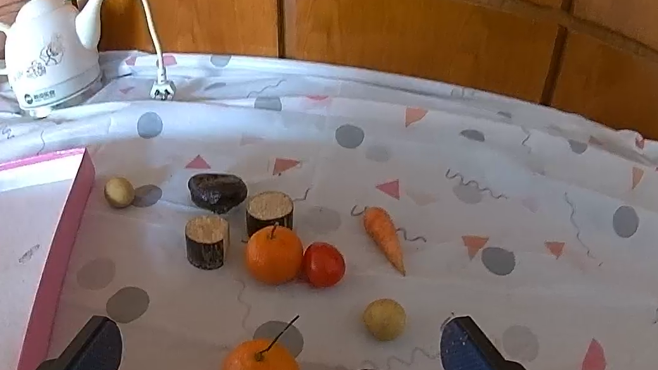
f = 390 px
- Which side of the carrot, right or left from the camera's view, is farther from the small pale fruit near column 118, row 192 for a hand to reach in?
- Right
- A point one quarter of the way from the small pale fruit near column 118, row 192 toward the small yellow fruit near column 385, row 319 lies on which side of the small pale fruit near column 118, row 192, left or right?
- Right
